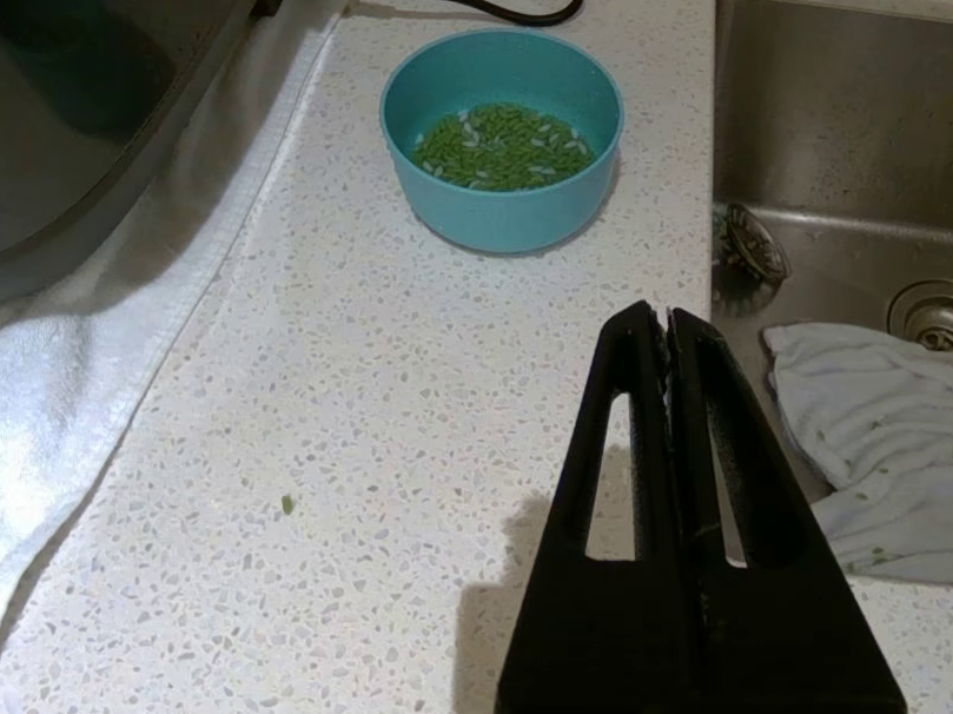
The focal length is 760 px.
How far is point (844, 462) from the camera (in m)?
0.512
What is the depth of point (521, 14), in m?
0.436
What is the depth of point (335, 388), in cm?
31.2
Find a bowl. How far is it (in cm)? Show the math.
Position in the image: (501, 134)
Endpoints: (386, 140), (617, 140)
Span in the image = 617 - 386 = 231 px
Actual span: about 10.6 cm
Depth = focal length * actual span / span in the image = 760 * 10.6 / 231 = 34.9 cm
